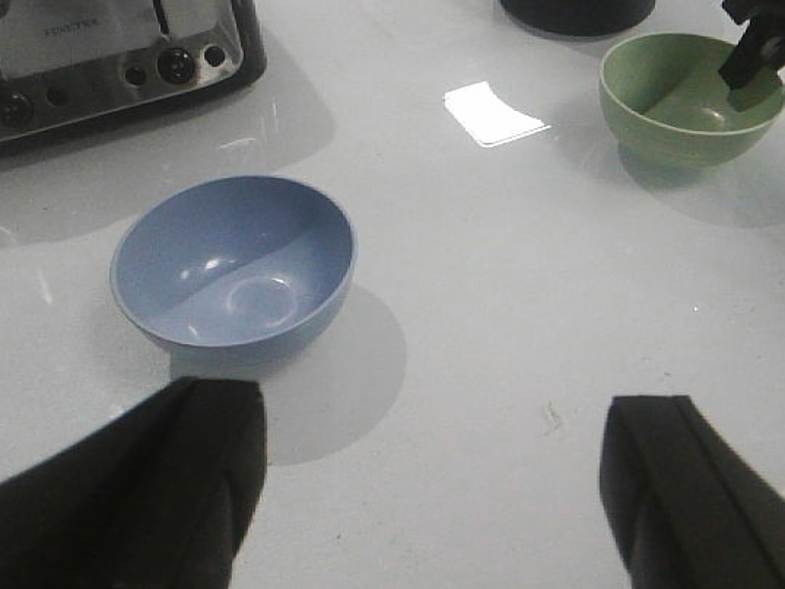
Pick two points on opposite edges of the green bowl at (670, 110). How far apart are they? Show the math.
Physical size: about 12.9 cm
Edge pixels: (601, 100), (784, 100)
Size in pixels = 784 - 601 = 183 px
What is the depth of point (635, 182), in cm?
52.8
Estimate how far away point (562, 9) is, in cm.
66.0
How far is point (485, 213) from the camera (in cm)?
50.1
